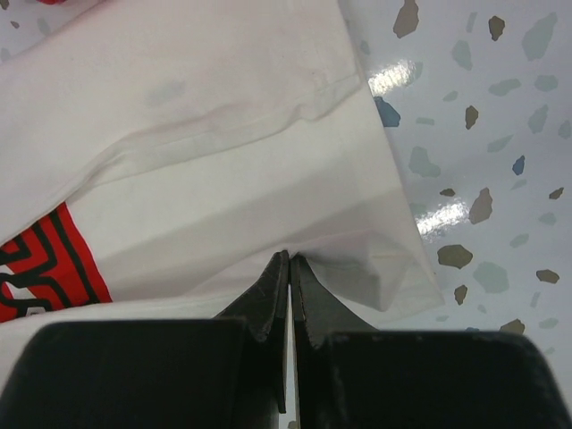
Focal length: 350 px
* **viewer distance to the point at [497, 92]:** 7.9 inches
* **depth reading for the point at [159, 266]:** 9.8 inches
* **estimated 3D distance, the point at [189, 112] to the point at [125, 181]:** 2.6 inches
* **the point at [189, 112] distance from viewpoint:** 8.8 inches
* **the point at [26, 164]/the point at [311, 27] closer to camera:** the point at [311, 27]
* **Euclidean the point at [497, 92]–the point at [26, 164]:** 12.3 inches
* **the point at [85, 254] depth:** 10.0 inches
